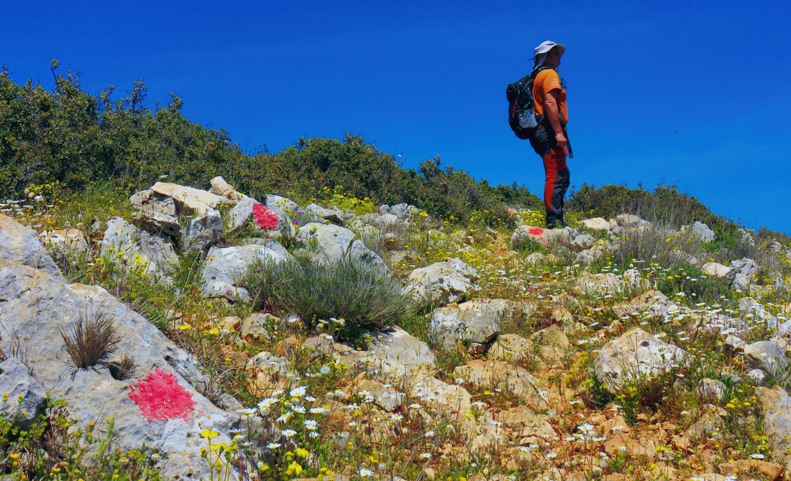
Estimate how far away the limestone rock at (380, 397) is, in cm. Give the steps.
Endpoints: (357, 385), (400, 404)
Actual size ≈ 35.9 cm
Size in the image = √((400 - 357)² + (404 - 385)²) = 47 px
Focal length ≈ 530 px
Depth = focal length · actual size / size in the image = 530 · 35.9 / 47 = 404.8 cm
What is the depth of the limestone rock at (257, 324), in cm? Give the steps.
Endpoints: (244, 320), (276, 320)
Actual size ≈ 29.0 cm
Size in the image = 276 - 244 = 32 px
Depth = focal length · actual size / size in the image = 530 · 29.0 / 32 = 480.3 cm
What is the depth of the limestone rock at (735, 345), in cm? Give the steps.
Endpoints: (724, 344), (746, 344)
Actual size ≈ 19.7 cm
Size in the image = 746 - 724 = 22 px
Depth = focal length · actual size / size in the image = 530 · 19.7 / 22 = 474.6 cm
